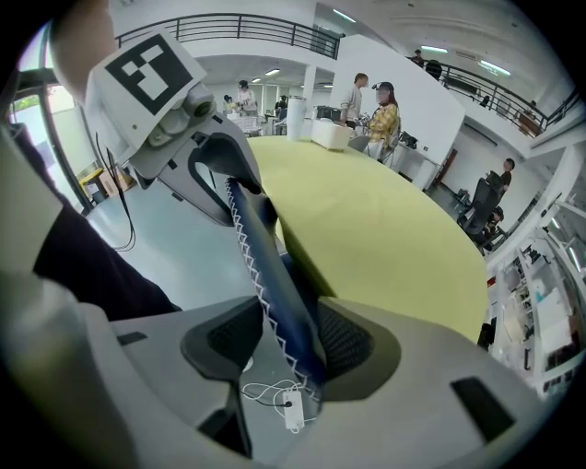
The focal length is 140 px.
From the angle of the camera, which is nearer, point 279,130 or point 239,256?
point 239,256

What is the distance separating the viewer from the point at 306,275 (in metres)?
0.246

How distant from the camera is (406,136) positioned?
6.478 ft

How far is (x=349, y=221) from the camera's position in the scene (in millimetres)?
289

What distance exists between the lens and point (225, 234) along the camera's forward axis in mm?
1221

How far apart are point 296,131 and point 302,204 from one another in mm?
608

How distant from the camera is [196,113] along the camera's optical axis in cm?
9.8

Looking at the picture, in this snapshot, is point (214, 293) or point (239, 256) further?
point (239, 256)

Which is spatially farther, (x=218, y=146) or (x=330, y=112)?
(x=330, y=112)

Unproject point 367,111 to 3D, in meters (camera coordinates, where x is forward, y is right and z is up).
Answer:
(2.643, 1.972, 3.234)

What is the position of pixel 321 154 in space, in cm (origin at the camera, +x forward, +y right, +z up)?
(56.8, 12.8, 36.2)

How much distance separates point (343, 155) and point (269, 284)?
0.719m

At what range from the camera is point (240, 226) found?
14.0 centimetres

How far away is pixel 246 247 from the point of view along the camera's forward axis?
0.127 metres

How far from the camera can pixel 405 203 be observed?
0.387 meters

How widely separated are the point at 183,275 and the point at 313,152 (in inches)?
47.50

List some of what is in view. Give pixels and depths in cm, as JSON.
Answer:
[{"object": "backrest", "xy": [261, 267], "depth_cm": 11.3}]

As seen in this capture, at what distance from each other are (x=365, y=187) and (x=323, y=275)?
347 mm
